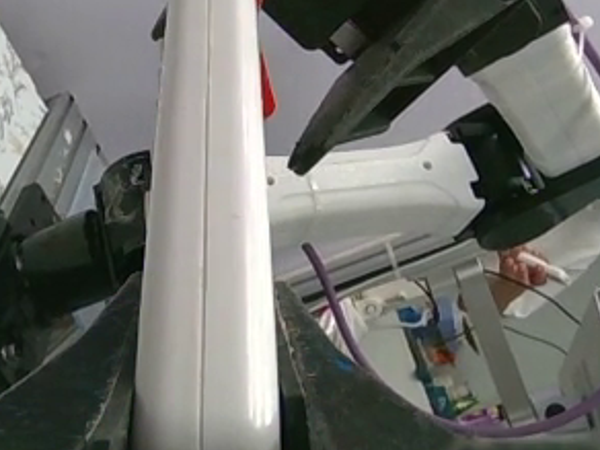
- Depth check: which is nearer the camera, the surface at column 58, row 52 or the surface at column 459, row 395?
- The surface at column 58, row 52.
- Depth check: which is nearer the camera, the surface at column 428, row 364 or the surface at column 477, row 208?
- The surface at column 477, row 208.
- Depth check: which is nearer the camera, the surface at column 146, row 111 or the surface at column 218, row 377?
- The surface at column 218, row 377.
- How far does the surface at column 146, row 111 sit from the surface at column 477, row 208?
- 14.3 inches.
- From the camera's point of view, is the surface at column 286, row 229 more than 30 inches away? (yes/no)
- No.
